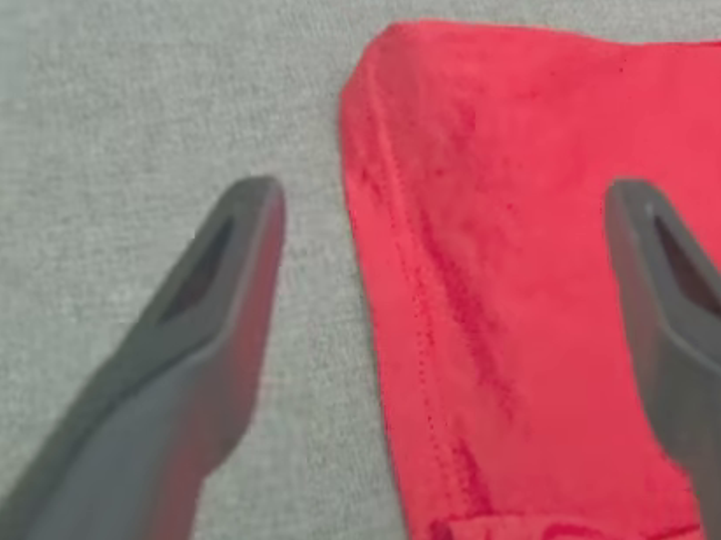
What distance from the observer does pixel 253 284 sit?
9.4 cm

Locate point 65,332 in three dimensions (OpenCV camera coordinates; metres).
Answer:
(-0.076, 0.015, 0.241)

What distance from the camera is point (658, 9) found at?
0.313 metres

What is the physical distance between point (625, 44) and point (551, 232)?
8.1cm

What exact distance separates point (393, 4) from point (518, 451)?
16.3 centimetres

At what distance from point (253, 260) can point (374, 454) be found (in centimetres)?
14.9

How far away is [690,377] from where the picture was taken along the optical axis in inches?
3.03

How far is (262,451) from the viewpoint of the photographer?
0.760 feet

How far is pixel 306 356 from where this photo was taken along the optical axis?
24.3cm

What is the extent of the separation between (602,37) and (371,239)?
12.4 cm

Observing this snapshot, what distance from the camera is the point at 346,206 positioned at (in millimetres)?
263

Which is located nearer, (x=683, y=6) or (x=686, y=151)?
(x=686, y=151)

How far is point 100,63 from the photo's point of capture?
0.918 ft

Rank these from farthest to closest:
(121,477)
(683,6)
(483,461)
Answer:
(683,6) → (483,461) → (121,477)

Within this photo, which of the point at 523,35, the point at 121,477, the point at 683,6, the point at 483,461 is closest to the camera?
the point at 121,477

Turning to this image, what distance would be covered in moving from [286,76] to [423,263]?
0.082m

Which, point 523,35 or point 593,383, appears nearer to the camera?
point 593,383

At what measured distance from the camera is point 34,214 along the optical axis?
0.255 metres

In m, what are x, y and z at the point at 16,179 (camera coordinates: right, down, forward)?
(-0.098, -0.027, 0.259)

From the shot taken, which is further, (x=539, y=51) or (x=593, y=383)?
(x=539, y=51)

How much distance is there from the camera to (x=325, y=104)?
279 mm

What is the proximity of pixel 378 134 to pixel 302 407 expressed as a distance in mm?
83

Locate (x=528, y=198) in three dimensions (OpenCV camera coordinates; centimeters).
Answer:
(5.0, -2.1, 25.2)
